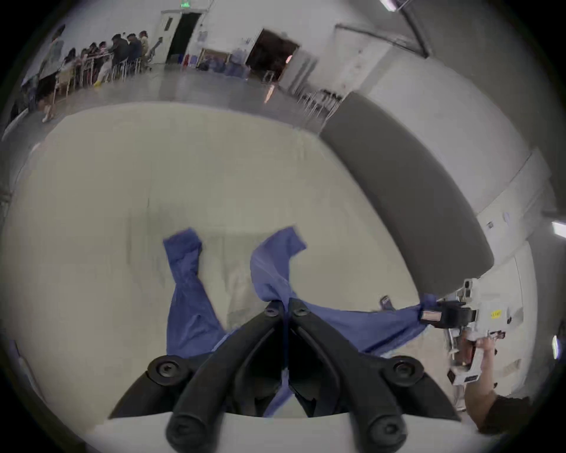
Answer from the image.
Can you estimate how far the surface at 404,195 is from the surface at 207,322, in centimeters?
105.8
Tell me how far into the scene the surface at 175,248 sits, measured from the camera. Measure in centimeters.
34.8
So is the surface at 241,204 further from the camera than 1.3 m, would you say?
no
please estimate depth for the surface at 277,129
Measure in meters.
1.044
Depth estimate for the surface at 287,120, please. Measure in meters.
3.050
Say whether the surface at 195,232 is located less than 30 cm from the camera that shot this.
no
